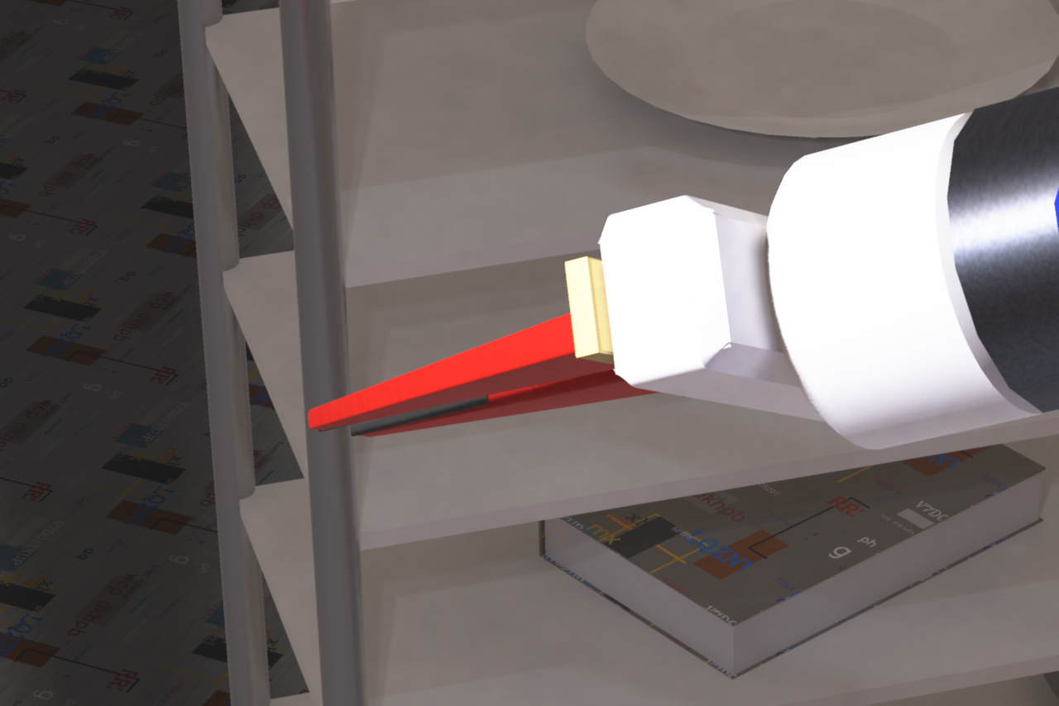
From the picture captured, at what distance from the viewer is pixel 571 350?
2.595 ft

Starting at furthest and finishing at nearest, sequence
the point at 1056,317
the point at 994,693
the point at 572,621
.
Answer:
the point at 994,693, the point at 572,621, the point at 1056,317

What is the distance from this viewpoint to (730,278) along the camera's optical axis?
0.760 metres

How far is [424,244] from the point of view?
172.7 centimetres

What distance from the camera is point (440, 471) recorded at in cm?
182.0

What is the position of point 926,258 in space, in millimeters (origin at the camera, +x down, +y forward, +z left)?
(-18, 750, -74)

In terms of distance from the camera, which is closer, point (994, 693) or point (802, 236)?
point (802, 236)

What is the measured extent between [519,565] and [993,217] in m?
1.262

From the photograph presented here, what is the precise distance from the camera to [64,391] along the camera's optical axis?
2.698 m

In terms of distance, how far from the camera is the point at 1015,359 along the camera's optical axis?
0.749 metres

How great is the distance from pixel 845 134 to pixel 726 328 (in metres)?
1.019

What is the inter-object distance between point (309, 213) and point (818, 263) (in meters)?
0.932

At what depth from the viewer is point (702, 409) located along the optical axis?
186.1 centimetres

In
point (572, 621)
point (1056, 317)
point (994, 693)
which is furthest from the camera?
point (994, 693)

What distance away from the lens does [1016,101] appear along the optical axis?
76.1cm

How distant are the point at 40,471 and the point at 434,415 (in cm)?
178.5

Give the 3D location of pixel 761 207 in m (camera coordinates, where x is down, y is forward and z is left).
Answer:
(-0.063, 1.750, -0.101)

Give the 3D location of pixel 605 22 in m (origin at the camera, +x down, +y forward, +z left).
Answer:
(-0.154, 1.873, -0.035)

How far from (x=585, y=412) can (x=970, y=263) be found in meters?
1.120

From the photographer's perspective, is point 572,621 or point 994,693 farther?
point 994,693

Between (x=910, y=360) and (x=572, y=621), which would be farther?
(x=572, y=621)

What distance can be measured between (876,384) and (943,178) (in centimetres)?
4.2

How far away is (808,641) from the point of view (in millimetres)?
1932
